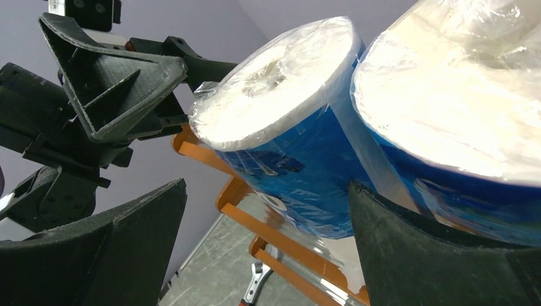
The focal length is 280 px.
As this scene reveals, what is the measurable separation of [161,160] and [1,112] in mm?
438

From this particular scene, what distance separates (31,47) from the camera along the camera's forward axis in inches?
19.18

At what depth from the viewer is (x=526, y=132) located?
62 millimetres

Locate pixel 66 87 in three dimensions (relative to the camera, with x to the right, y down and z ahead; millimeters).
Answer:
(-148, -45, 193)

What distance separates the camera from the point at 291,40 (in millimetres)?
169

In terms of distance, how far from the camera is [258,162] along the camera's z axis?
138 millimetres

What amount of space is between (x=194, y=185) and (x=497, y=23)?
0.724m

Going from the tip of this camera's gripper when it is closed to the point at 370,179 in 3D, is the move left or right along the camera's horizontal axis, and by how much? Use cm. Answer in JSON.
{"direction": "right", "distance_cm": 5.6}

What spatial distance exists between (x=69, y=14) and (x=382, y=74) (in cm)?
27.4

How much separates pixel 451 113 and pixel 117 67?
20.2cm

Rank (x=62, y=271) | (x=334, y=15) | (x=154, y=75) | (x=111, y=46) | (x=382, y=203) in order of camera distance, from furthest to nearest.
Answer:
(x=334, y=15) → (x=111, y=46) → (x=154, y=75) → (x=382, y=203) → (x=62, y=271)

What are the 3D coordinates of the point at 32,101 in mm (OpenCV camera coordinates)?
(-221, -46, 249)

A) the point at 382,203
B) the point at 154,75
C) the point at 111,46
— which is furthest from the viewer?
the point at 111,46

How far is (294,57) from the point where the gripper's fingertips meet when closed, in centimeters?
7.2

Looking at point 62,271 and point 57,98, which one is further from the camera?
point 57,98

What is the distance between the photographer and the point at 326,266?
327 mm

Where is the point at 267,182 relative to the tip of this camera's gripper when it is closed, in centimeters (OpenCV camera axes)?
(0.1, -0.2, 0.0)

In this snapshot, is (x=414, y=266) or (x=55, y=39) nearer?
(x=414, y=266)

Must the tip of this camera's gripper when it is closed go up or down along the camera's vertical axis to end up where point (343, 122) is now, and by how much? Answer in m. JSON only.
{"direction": "up", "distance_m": 0.032}

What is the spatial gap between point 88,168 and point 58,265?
0.268m

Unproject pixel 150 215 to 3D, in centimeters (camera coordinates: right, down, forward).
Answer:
(-4.9, 2.5, 10.9)

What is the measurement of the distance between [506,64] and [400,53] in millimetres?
36

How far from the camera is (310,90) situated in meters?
0.121

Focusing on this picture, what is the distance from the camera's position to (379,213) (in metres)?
0.103

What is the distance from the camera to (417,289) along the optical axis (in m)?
0.074

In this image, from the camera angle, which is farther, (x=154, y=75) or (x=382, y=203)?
(x=154, y=75)

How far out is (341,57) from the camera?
0.408ft
